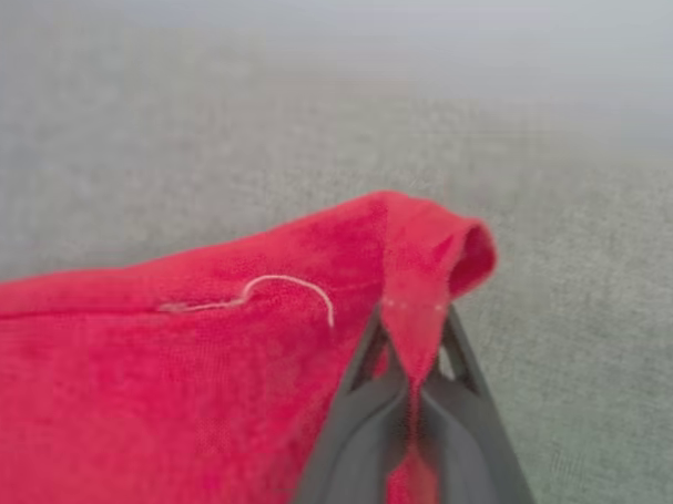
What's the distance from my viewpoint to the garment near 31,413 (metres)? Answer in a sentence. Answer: Looking through the camera, the garment near 31,413 is about 0.177 metres away.
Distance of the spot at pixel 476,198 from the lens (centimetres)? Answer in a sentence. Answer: In camera coordinates, the spot at pixel 476,198 has a depth of 20.0 centimetres.
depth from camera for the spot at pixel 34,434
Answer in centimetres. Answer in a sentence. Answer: Measured from the camera, the spot at pixel 34,434 is 17.4 centimetres away.
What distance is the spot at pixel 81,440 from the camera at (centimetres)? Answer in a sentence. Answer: Relative to the camera, the spot at pixel 81,440 sits at a depth of 17.3 centimetres.
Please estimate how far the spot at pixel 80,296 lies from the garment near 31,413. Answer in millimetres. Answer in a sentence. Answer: Taking depth into account, the spot at pixel 80,296 and the garment near 31,413 are 37 millimetres apart.
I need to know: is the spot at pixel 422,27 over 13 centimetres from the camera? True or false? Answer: True.
